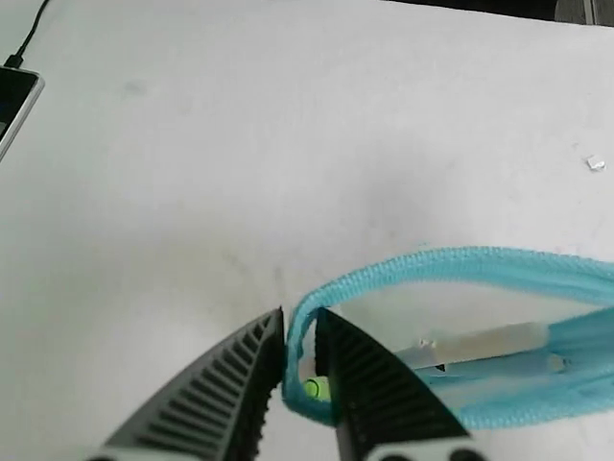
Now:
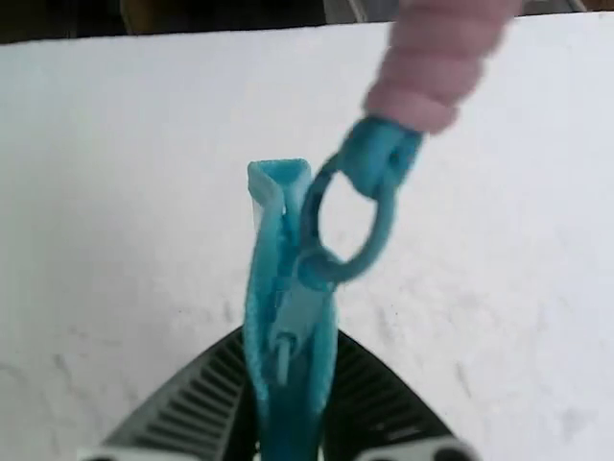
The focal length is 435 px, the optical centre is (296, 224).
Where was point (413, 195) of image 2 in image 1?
out of view
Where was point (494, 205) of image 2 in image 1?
out of view
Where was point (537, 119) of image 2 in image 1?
out of view
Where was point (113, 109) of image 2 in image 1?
[358, 47]
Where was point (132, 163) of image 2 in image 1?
[360, 108]
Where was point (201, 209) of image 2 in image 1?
[411, 176]
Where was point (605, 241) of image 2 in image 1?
out of view
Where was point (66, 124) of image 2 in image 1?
[311, 50]
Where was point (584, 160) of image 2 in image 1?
out of view
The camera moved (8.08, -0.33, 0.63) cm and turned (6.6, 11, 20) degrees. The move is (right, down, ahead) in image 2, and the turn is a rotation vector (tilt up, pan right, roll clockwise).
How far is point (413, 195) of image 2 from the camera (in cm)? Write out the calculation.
Match in image 1: out of view, so can't triangulate
Depth: about 34.2 cm
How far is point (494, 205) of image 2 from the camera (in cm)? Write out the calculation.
Match in image 1: out of view, so can't triangulate
Depth: about 34.8 cm
